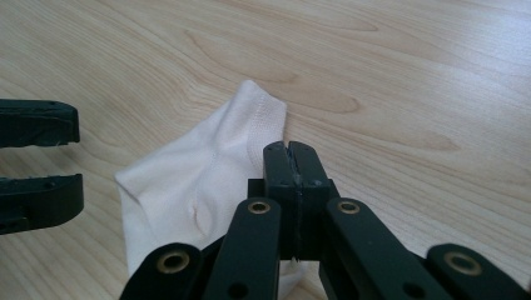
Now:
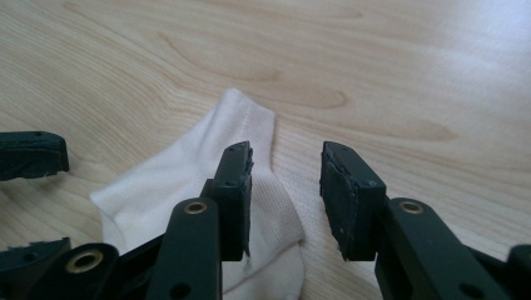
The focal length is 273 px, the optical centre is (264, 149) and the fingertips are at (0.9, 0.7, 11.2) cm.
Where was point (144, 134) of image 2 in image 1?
[165, 123]
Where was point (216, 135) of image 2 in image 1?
[232, 120]
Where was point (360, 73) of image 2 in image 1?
[373, 83]
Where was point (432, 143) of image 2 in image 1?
[436, 152]
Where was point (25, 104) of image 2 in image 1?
[51, 86]
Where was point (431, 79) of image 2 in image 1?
[439, 94]
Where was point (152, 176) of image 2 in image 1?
[172, 159]
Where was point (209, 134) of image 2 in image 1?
[226, 119]
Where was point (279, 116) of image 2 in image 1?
[294, 117]
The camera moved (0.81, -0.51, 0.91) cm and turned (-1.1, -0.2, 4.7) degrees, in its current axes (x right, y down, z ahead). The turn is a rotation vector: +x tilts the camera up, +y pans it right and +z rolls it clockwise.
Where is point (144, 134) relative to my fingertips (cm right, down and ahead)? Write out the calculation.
In image 1: (165, 123)
Lens distortion: small
Without the rotation = (165, 123) rotated by (1.1, 0.2, -4.7) degrees = (164, 126)
Parallax in x = 164 − 144 = 20 px
Pixels from centre = 164 − 264 = -100 px
Depth = (focal length × move right − pixels from centre × move ahead) ÷ parallax = (273 × 0.81 − (-100) × 0.91) ÷ 20 = (221.13 − (-91)) ÷ 20 = 312.13 ÷ 20 = 15.6 cm
Right of the camera = (x − centre x) × depth ÷ focal length = (144 − 264) × 15.6 ÷ 273 = -6.9 cm
Down from the camera = (y − centre y) × depth ÷ focal length = (134 − 149) × 15.6 ÷ 273 = -0.9 cm
Offset = (right, down, depth) − fingertips = (-6.9, -0.9, 15.6) − (0.9, 0.7, 11.2) = (-7.8, -1.6, 4.4) cm
Between the fingers? no
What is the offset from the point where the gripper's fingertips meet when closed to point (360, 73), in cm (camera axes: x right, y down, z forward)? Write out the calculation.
In image 1: (373, 83)
Lens distortion: small
Without the rotation = (373, 83) rotated by (1.1, 0.2, -4.7) degrees = (369, 69)
Parallax in x = 369 − 360 = 9 px, too small to triangulate
Depth by eye ≈ 14.8 cm
Right of the camera = (x − centre x) × depth ÷ focal length = (360 − 264) × 14.8 ÷ 273 = 5.2 cm
Down from the camera = (y − centre y) × depth ÷ focal length = (73 − 149) × 14.8 ÷ 273 = -4.1 cm
Offset = (right, down, depth) − fingertips = (5.2, -4.1, 14.8) − (0.9, 0.7, 11.2) = (4.3, -4.8, 3.6) cm
Between the fingers? no
